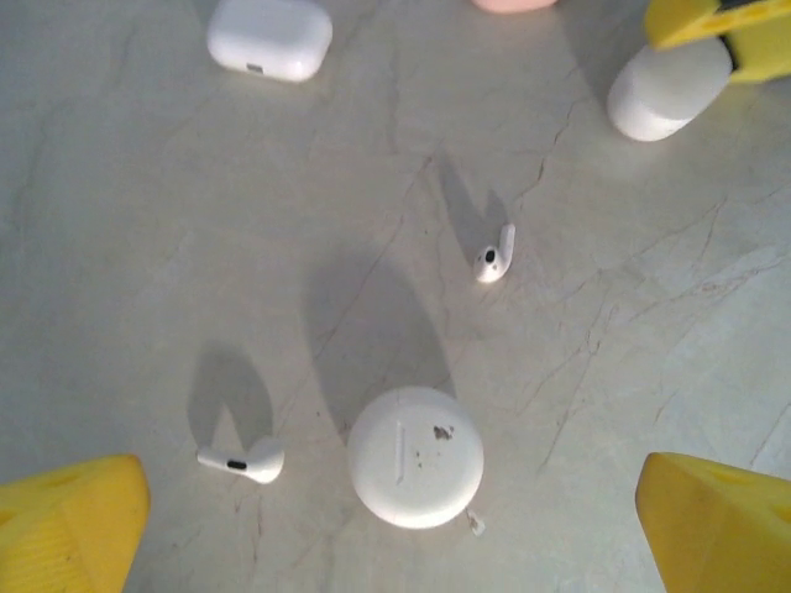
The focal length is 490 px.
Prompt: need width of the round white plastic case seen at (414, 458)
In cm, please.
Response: 4.8 cm.

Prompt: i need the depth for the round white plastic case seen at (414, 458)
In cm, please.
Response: 16.8 cm.

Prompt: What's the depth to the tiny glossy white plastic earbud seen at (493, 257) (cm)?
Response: 20.3 cm.

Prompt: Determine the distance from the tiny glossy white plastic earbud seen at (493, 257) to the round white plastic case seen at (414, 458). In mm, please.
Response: 88 mm.

